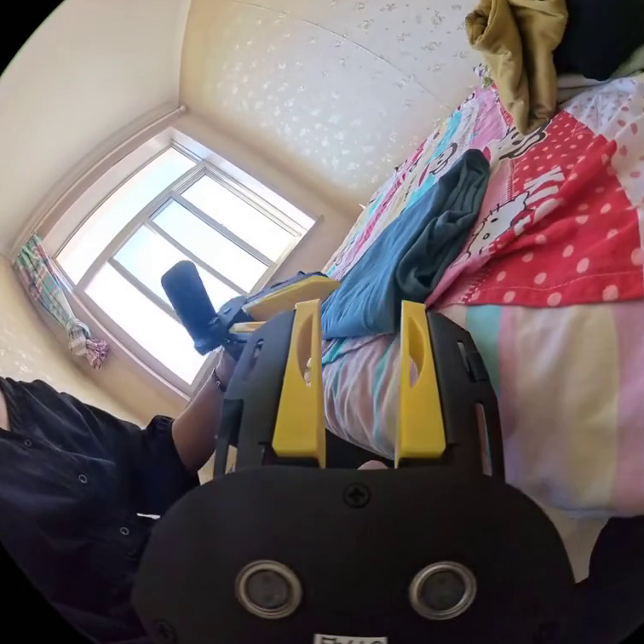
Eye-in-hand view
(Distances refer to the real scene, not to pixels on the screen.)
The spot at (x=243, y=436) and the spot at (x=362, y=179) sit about 219.2 cm from each other.
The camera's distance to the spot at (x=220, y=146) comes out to 196.1 cm.
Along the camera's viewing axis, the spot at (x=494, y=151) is 26.4 cm out.
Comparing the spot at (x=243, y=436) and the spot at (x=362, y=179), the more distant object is the spot at (x=362, y=179).
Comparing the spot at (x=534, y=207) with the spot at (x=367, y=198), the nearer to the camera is the spot at (x=534, y=207).
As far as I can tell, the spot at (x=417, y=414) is 6.6 cm from the camera.
